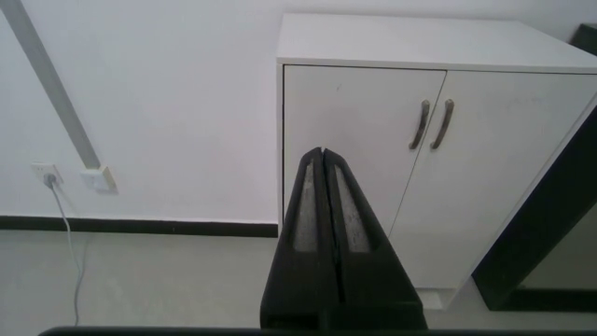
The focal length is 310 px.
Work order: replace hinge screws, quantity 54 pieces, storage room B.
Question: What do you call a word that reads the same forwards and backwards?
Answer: A word that reads the same in both directions is called a palindrome.

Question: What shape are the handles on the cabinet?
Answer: They are slim and slightly curved, like shallow arcs.

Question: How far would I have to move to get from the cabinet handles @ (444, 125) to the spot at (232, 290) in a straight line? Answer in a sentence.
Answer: My estimate is 740 mm.

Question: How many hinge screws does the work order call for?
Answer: The work order calls for 54 pieces.

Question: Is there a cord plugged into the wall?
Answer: Yes, a cord is plugged into an outlet on the wall.

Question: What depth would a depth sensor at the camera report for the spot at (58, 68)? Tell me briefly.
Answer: Maybe 681 mm.

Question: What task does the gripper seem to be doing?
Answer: Possibly approaching a cabinet to open it.

